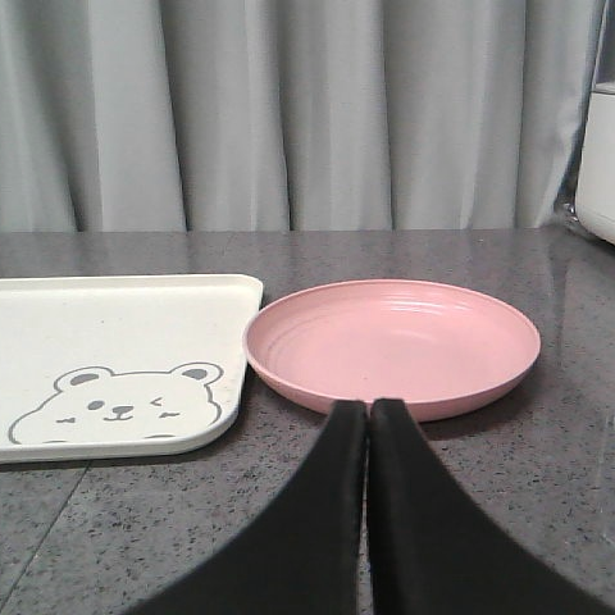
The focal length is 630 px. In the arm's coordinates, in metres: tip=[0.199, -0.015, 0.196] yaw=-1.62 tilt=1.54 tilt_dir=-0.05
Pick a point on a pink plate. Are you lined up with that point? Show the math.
Pink plate: at (392, 345)
Spot straight below the gripper: below the image
Error right in the image ≈ 0.018 m
Error up in the image ≈ 0.309 m
Image right, in the arm's axes = (cos(yaw), sin(yaw)) = (cos(-1.62), sin(-1.62)) = (-0.049, -0.999)
Image up, in the arm's axes = (-sin(yaw), cos(yaw)) = (0.999, -0.049)
Move = error right * image right + error up * image up = 0.018 * (-0.049, -0.999) + 0.309 * (0.999, -0.049) = (0.308, -0.033) m
New position = tip + move = (0.199, -0.015) + (0.308, -0.033) = (0.507, -0.048) m
Length of the move = sqrt(0.308^2 + (-0.033)^2) = 0.310 m
Lined up (within 0.02 m)? 0.310 >= 0.02, so no
